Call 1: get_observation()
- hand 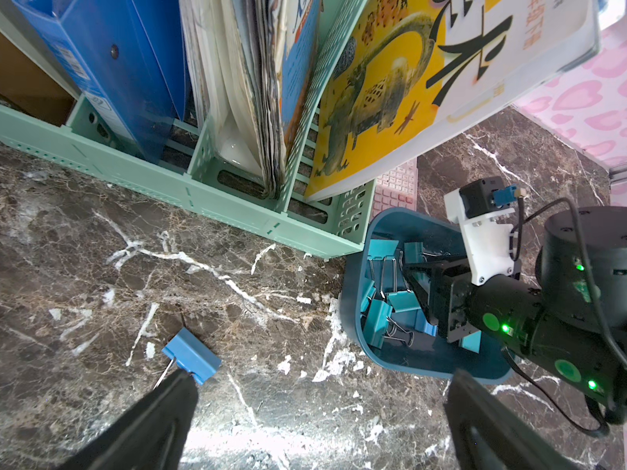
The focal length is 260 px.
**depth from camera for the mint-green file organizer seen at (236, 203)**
22.2 cm

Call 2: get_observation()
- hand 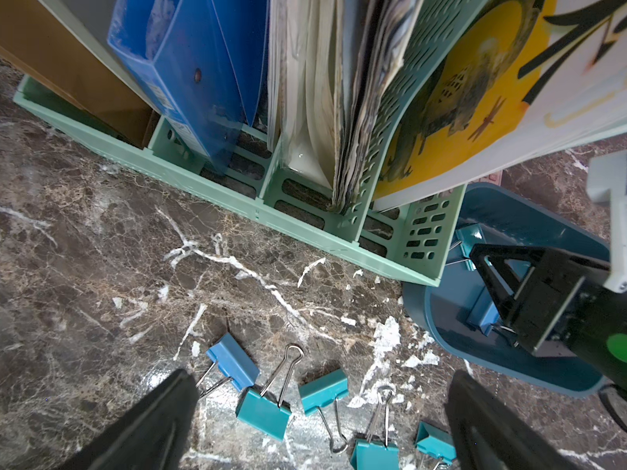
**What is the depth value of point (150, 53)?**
11.4 cm

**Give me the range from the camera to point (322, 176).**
26.9 cm

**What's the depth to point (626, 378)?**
14.3 cm

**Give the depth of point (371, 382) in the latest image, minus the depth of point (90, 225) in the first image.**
4.1 cm

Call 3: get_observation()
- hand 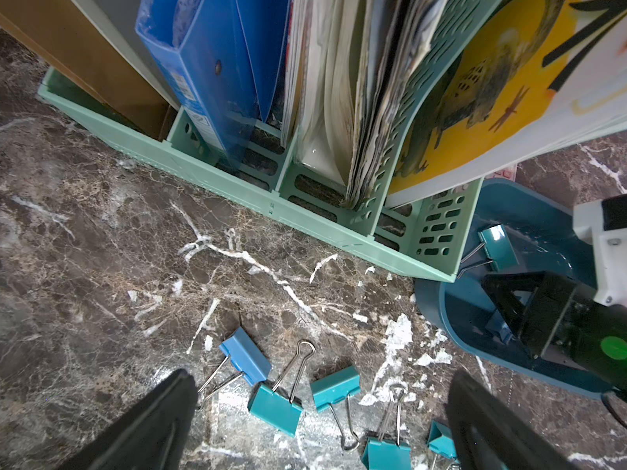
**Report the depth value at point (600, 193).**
36.6 cm

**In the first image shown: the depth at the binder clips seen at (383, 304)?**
32.3 cm

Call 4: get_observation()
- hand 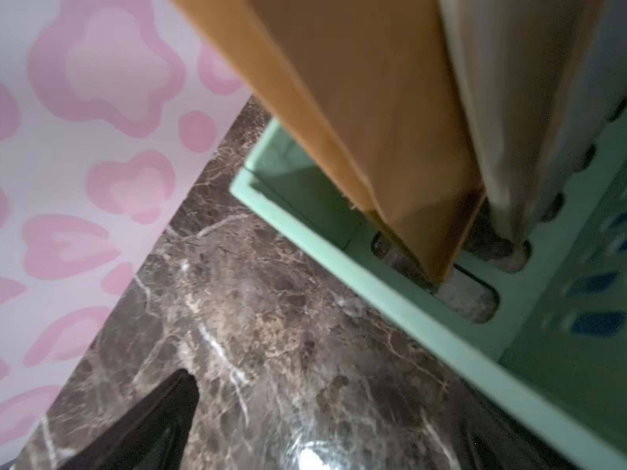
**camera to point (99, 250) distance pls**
21.9 cm

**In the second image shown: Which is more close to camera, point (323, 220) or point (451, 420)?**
point (451, 420)

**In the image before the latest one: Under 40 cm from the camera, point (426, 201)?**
yes

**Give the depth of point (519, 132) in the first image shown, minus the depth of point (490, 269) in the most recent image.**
40.1 cm

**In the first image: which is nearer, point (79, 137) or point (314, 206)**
point (79, 137)

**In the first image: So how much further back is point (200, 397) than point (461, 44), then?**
10.2 cm

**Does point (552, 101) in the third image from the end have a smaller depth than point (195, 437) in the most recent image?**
yes

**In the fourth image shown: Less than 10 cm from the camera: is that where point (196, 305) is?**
no

